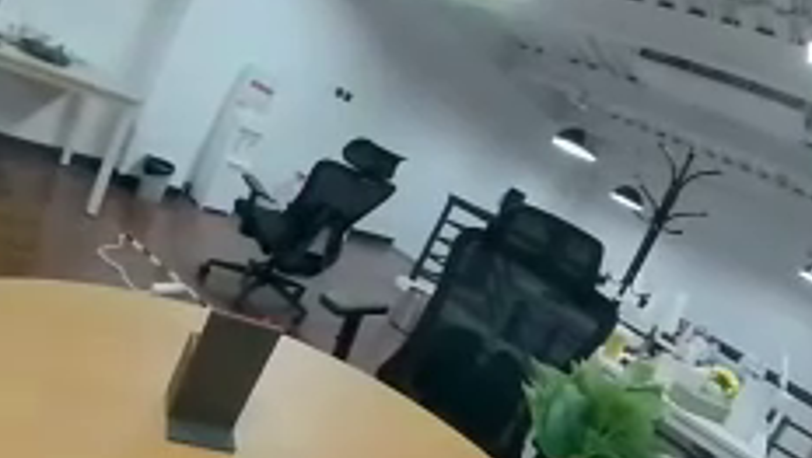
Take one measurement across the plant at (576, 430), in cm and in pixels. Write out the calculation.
Actual size ≈ 12.5 cm
Opposite edges: (533, 430), (656, 430)
Size in the image = 656 − 533 = 123 px
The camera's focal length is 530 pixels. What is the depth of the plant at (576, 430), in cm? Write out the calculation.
Depth = focal length × actual size / size in the image = 530 × 12.5 / 123 = 53.9 cm
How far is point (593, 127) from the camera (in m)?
4.824
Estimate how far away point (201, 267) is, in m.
2.959
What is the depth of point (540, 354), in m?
1.418
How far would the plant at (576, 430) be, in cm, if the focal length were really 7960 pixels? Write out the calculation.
Depth = focal length × actual size / size in the image = 7960 × 12.5 / 123 = 808.9 cm
